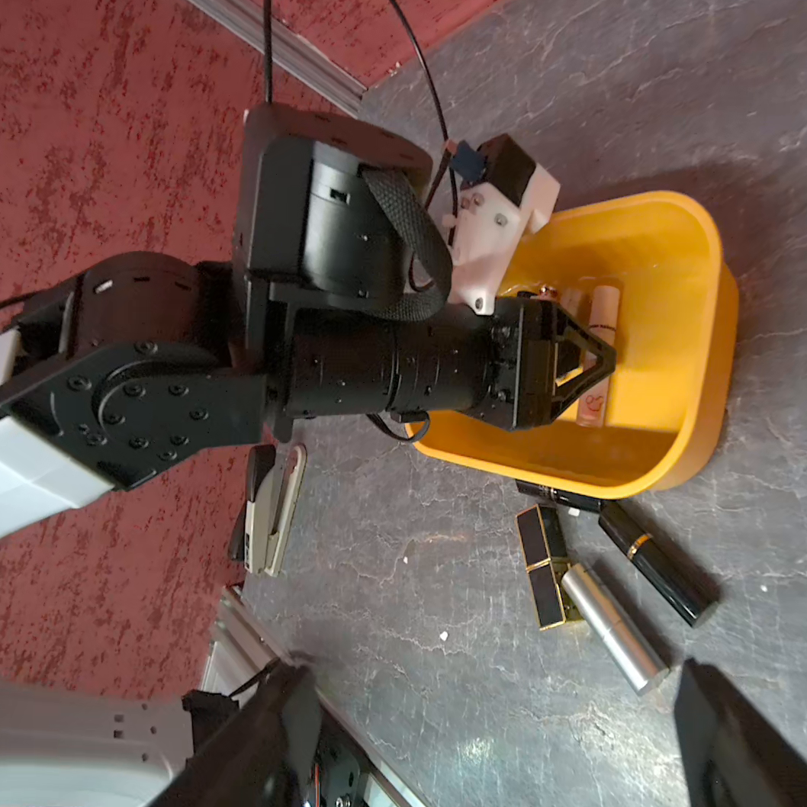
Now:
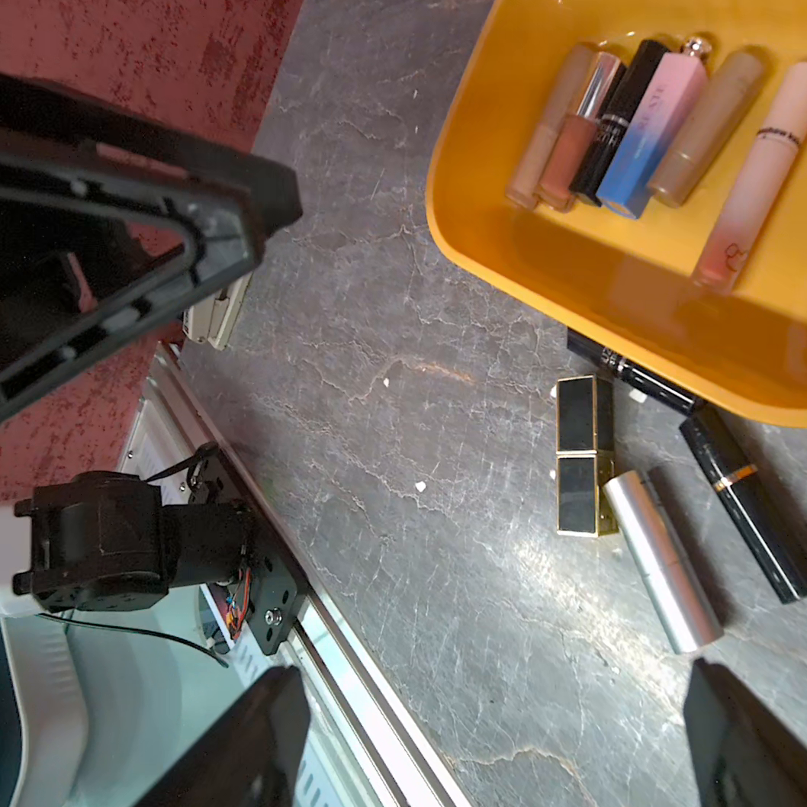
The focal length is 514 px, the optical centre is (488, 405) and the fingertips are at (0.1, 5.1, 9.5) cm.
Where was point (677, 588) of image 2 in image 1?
[624, 641]
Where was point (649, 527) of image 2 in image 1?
[593, 600]
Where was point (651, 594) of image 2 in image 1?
[613, 656]
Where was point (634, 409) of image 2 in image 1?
[574, 522]
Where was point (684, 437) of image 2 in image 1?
[603, 529]
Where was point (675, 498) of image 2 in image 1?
[615, 578]
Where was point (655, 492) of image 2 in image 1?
[598, 576]
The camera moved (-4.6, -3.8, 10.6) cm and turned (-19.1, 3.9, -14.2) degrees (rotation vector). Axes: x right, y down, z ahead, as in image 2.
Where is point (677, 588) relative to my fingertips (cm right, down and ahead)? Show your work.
Match in image 1: (624, 641)
Lens distortion: small
Without the rotation = (624, 641) rotated by (19.1, -3.9, 14.2) degrees = (541, 474)
Disparity in x = 541 - 677 = -136 px
Pixels from centre = 541 - 488 = 53 px
Depth = (focal length * move right - pixels from centre * move ahead) / disparity = (514 * (-4.6) - 53 * 10.6) / (-136) = (-2364.4 - 561.8) / (-136) = -2926.2 / (-136) = 21.5 cm
Right of the camera ≈ 7.9 cm
Down from the camera ≈ 7.1 cm
From the fingertips = (right, down, depth) - fingertips = (7.9, 7.1, 21.5) - (0.1, 5.1, 9.5) = (7.8, 2.0, 12.0) cm
Between the fingers? no
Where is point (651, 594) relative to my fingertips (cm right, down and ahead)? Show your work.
Match in image 1: (613, 656)
Lens distortion: small
Without the rotation = (613, 656) rotated by (19.1, -3.9, 14.2) degrees = (528, 483)
Disparity in x = 528 - 651 = -123 px
Pixels from centre = 528 - 488 = 40 px
Depth = (focal length * move right - pixels from centre * move ahead) / disparity = (514 * (-4.6) - 40 * 10.6) / (-123) = (-2364.4 - 424) / (-123) = -2788.4 / (-123) = 22.7 cm
Right of the camera ≈ 7.2 cm
Down from the camera ≈ 7.7 cm
From the fingertips = (right, down, depth) - fingertips = (7.2, 7.7, 22.7) - (0.1, 5.1, 9.5) = (7.1, 2.6, 13.2) cm
Between the fingers? no
